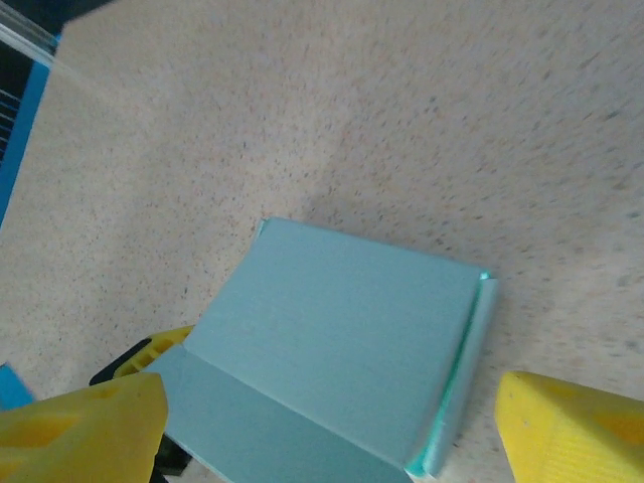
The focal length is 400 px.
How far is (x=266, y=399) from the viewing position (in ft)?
0.621

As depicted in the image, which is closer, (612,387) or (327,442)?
(327,442)

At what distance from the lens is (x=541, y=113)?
24.4cm

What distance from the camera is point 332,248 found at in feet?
0.771

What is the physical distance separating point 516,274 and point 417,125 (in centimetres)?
12.5

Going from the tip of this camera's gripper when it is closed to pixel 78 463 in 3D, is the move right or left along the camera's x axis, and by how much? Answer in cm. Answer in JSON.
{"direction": "left", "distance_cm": 4.1}

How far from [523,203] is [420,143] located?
82mm

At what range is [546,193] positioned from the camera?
23.1cm

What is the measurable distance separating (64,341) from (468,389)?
16.09 inches

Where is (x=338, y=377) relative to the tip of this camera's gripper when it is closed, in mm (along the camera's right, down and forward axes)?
(6, 28, 94)

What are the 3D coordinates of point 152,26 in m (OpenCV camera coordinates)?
(-0.217, -0.278, 0.495)

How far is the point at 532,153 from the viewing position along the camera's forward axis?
0.788 feet

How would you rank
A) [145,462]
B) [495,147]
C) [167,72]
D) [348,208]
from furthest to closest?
[167,72] → [348,208] → [495,147] → [145,462]

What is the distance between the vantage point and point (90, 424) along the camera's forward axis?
67 millimetres

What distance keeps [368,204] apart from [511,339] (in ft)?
0.419

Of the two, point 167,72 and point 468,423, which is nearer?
point 468,423

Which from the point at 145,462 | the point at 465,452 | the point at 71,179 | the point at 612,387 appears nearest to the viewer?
the point at 145,462

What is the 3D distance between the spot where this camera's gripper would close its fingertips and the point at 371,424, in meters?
0.090

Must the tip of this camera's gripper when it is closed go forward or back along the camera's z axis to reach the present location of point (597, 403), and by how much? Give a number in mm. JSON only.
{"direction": "back", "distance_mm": 21}

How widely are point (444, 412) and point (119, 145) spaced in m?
0.451

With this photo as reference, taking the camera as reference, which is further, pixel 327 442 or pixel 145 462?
pixel 327 442

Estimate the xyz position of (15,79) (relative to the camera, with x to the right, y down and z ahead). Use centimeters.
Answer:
(-51.2, -27.5, 64.8)

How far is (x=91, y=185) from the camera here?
0.468 metres

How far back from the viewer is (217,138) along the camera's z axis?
0.381 m

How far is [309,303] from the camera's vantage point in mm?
217

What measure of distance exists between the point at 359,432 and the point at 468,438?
0.086m

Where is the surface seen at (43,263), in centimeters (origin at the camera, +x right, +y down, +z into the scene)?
(-34.2, 2.1, 47.6)
